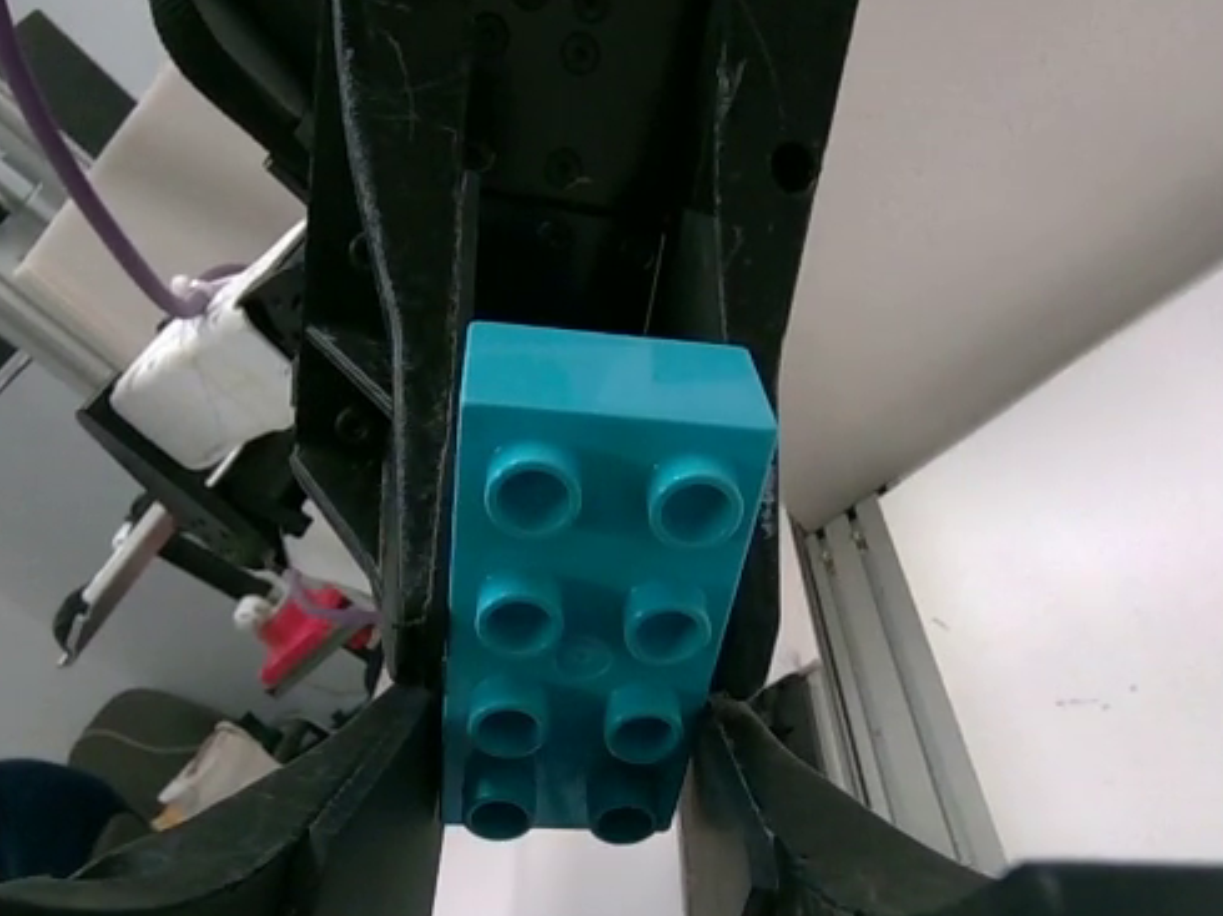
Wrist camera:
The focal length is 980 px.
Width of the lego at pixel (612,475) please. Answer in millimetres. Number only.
31
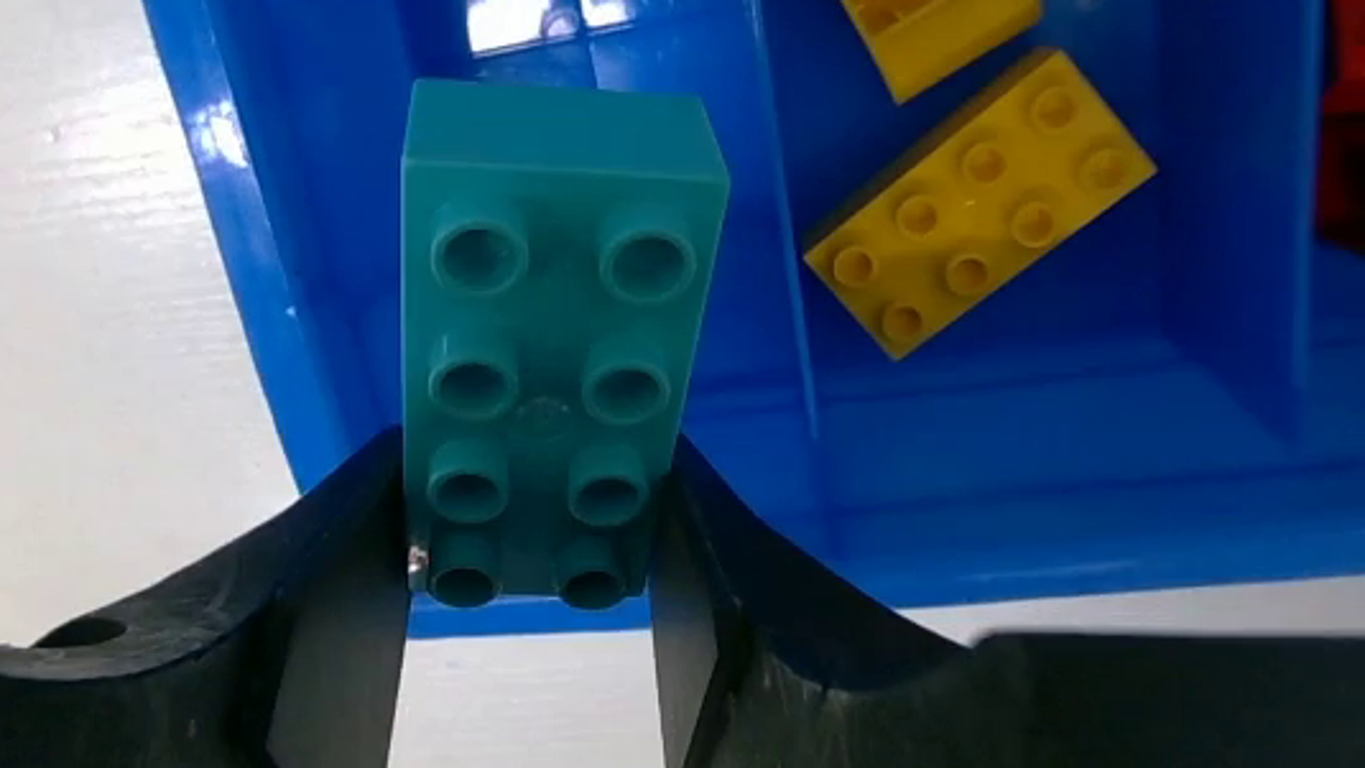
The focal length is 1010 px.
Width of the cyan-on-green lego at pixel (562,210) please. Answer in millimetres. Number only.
32
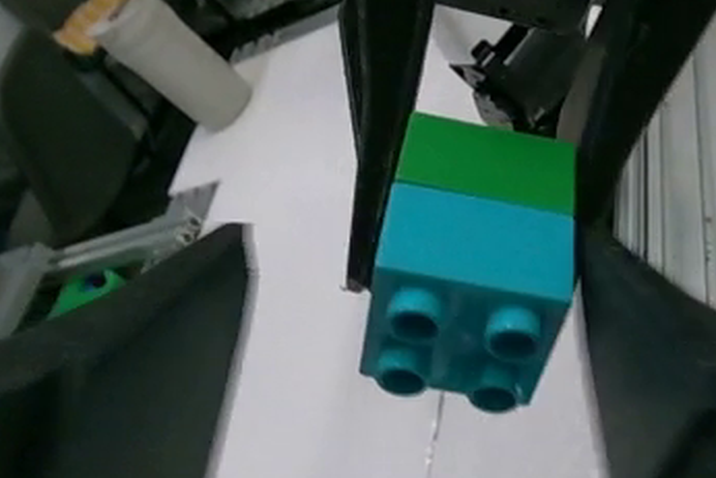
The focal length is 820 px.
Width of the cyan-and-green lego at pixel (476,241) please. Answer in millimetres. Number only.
31
